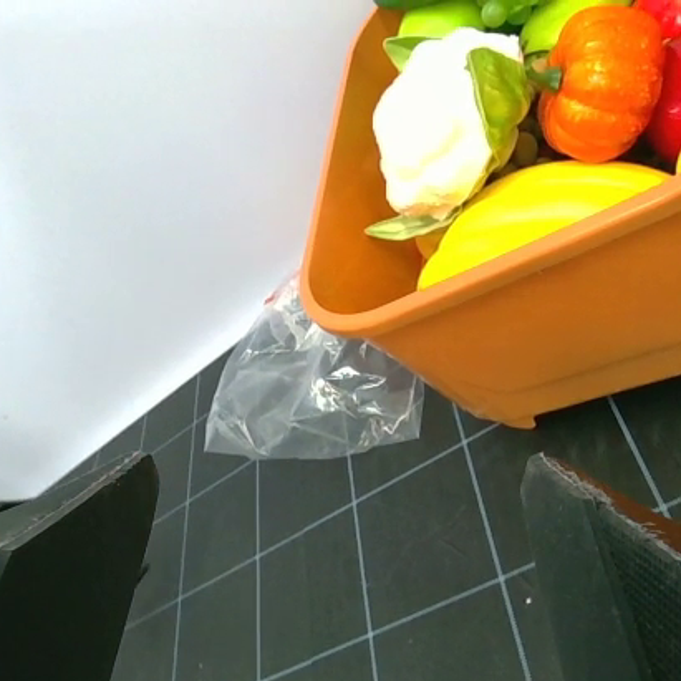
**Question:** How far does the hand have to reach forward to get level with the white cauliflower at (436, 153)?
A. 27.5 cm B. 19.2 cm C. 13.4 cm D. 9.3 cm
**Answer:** A

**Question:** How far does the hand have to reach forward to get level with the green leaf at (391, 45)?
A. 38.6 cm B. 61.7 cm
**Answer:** A

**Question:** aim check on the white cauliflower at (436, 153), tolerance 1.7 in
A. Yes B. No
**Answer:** B

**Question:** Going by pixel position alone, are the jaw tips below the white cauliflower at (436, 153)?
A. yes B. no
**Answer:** A

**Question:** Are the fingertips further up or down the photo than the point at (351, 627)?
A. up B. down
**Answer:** A

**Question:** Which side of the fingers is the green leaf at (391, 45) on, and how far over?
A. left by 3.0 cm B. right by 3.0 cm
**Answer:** B

